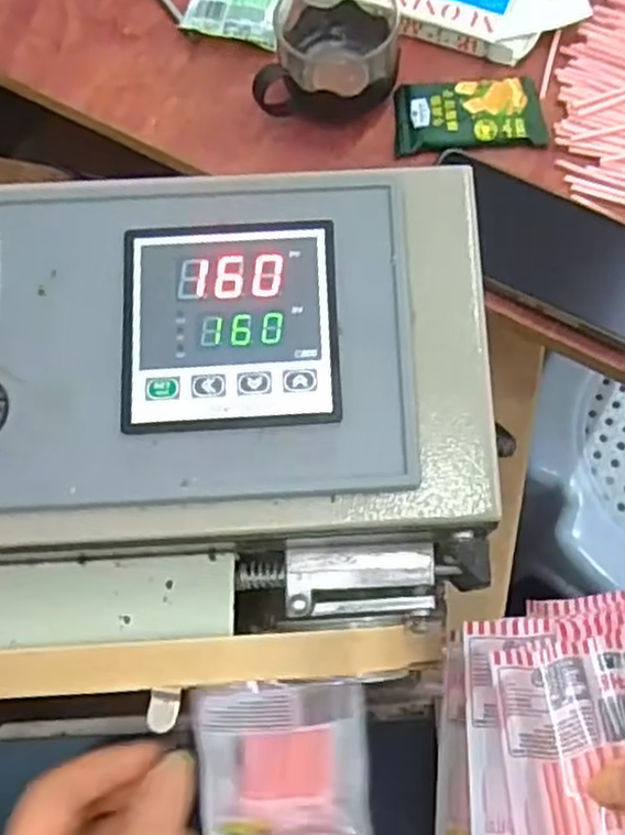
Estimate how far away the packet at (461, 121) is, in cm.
49.9
